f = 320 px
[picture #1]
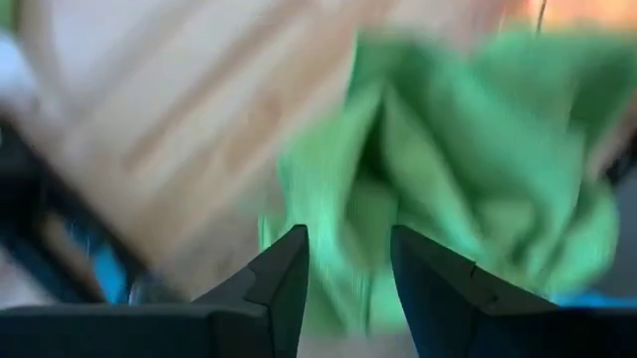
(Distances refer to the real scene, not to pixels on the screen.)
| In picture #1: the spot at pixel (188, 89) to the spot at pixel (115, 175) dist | 105 millimetres |
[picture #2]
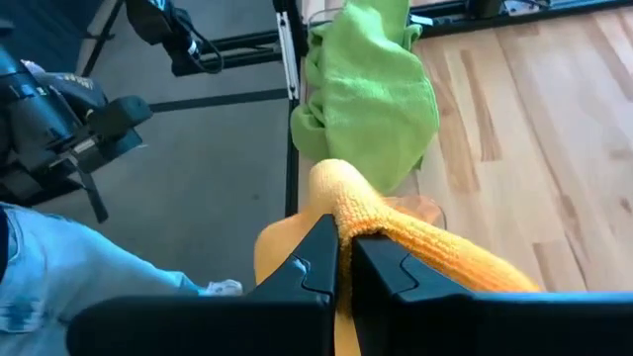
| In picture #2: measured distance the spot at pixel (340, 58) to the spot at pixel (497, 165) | 283 millimetres |
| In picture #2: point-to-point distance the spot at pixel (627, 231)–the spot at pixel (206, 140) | 1770 millimetres |
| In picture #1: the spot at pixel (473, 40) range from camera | 290 millimetres |
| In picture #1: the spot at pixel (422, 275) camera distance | 80 millimetres |
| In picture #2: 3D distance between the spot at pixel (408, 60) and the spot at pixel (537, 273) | 324 millimetres |
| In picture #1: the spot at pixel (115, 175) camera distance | 300 millimetres |
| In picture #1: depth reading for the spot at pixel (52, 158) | 302 millimetres |
